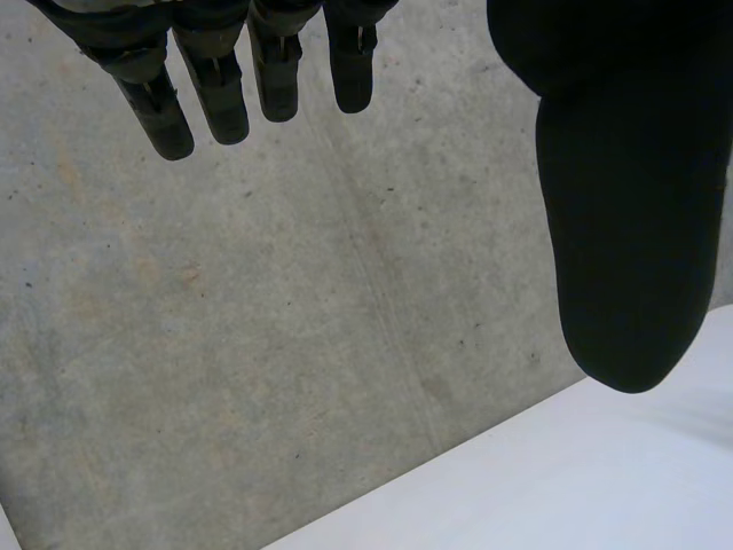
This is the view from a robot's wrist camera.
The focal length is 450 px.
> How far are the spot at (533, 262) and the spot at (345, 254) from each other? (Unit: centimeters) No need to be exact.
33 centimetres.
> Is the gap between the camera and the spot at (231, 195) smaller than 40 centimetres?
No.
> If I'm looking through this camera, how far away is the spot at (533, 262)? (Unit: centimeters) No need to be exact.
77 centimetres.
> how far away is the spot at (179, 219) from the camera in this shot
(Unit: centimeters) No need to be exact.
63 centimetres.
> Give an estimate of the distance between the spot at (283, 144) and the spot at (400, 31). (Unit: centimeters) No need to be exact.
27 centimetres.
